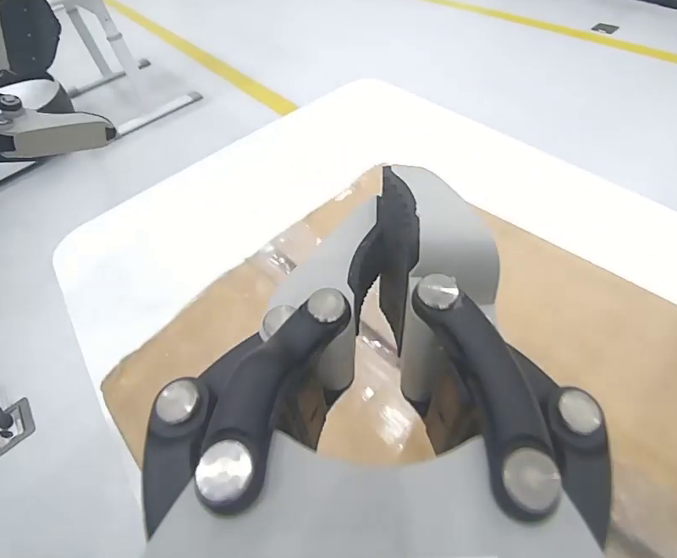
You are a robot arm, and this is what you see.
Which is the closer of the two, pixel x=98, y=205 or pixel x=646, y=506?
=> Pixel x=646, y=506 is nearer the lens.
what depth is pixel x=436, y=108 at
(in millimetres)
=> Estimated at 613 mm.
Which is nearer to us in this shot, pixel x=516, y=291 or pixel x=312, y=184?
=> Pixel x=516, y=291, by the look of it.
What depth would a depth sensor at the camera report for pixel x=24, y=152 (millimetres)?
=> Maybe 221 mm.
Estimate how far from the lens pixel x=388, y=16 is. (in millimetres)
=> 2246 mm, roughly.
